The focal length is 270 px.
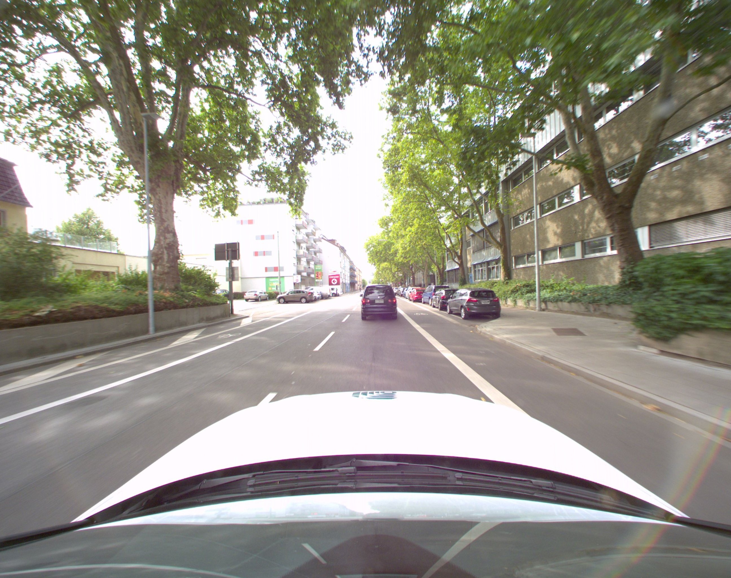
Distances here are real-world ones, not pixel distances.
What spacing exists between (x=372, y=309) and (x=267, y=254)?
134 feet

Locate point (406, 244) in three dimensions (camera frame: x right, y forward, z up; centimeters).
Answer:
(391, 2951, 455)

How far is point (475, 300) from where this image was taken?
12488mm

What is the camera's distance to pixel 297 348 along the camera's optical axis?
23.9ft

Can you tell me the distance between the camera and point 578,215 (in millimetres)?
18168

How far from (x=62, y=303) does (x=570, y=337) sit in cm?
1519

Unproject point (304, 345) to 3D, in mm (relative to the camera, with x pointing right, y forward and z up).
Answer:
(-1856, 7702, -1622)

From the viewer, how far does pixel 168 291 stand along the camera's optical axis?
1343 cm

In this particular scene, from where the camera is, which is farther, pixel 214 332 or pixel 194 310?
pixel 194 310

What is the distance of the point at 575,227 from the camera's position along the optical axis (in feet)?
60.6

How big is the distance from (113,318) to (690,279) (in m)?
15.3

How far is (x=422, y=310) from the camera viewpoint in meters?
17.6

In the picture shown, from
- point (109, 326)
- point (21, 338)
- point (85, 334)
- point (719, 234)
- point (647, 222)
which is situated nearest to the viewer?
point (21, 338)

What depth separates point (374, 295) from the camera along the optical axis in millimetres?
12466

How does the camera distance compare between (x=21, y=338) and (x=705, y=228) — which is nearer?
(x=21, y=338)

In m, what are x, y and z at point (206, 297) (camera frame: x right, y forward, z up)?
(-9.13, 15.19, -0.53)

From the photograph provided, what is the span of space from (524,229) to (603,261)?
9033 millimetres

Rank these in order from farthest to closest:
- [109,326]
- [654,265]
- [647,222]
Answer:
[647,222]
[109,326]
[654,265]

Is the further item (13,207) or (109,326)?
(13,207)

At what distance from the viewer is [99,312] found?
363 inches

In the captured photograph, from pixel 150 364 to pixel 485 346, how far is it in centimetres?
817

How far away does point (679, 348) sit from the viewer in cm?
474

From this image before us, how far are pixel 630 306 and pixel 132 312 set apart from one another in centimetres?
1518
